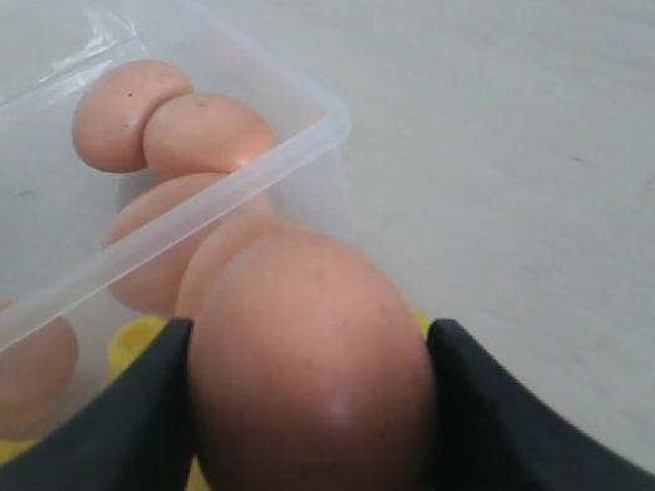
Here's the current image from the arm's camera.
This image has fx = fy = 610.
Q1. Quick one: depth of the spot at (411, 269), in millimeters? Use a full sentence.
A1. The camera sees the spot at (411, 269) at a depth of 216 mm.

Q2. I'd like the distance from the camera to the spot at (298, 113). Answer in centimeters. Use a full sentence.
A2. The distance from the camera to the spot at (298, 113) is 20.4 cm.

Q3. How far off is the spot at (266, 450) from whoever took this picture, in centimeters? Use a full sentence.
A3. In camera coordinates, the spot at (266, 450) has a depth of 8.8 cm.

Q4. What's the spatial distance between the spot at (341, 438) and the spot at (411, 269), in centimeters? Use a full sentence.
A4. Going straight from the spot at (341, 438) to the spot at (411, 269) covers 13.2 cm.

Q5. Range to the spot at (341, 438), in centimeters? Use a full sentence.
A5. The spot at (341, 438) appears at a camera distance of 8.8 cm.

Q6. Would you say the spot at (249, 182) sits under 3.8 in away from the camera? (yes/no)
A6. no

